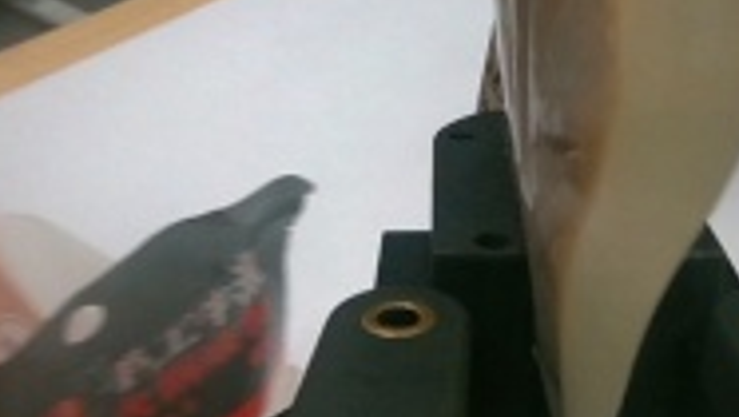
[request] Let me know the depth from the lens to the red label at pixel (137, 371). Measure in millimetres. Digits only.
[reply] 177
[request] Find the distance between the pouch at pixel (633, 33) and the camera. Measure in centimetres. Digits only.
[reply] 6.1
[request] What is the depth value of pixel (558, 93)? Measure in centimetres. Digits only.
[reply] 7.4
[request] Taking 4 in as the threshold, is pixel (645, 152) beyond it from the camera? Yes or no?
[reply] No.
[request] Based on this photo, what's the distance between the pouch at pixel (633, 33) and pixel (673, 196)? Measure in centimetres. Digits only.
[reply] 1.3
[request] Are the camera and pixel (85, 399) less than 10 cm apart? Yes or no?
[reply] No.
